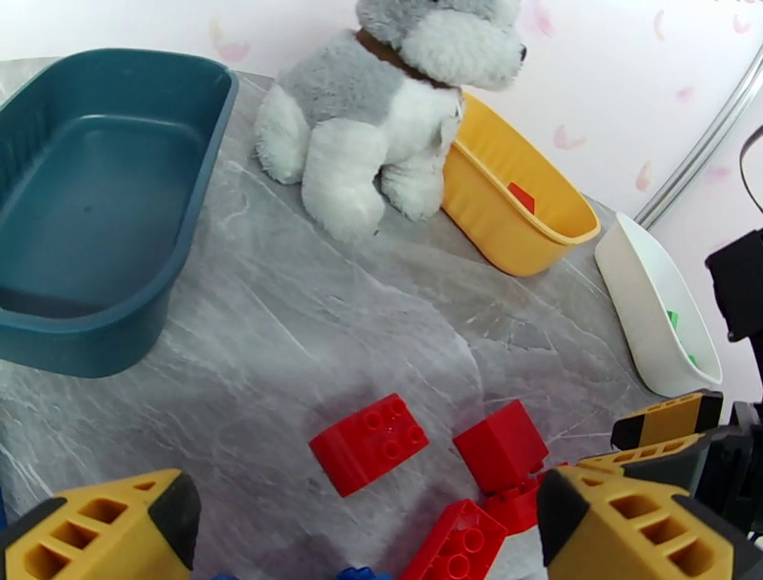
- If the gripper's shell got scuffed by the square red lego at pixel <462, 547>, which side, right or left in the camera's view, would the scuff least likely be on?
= left
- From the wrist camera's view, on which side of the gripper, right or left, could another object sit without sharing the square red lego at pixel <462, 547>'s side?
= left
